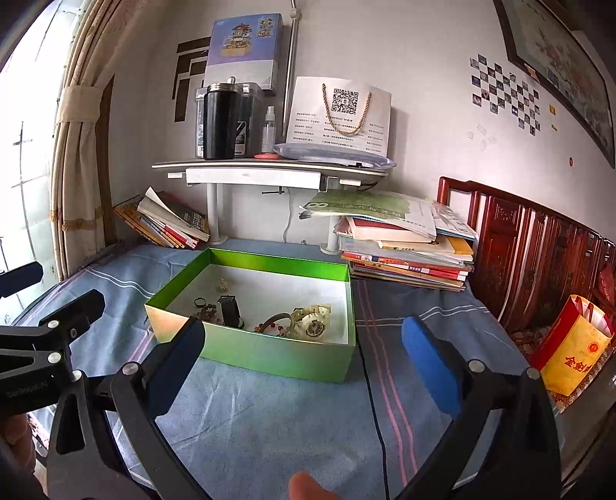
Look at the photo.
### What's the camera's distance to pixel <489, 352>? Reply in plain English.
Estimated at 29.1 centimetres.

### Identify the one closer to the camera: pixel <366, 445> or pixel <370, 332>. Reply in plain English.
Pixel <366, 445> is closest.

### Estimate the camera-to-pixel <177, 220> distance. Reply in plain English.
It's roughly 56.5 centimetres from the lens.

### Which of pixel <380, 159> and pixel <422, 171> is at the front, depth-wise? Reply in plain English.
Pixel <380, 159> is in front.

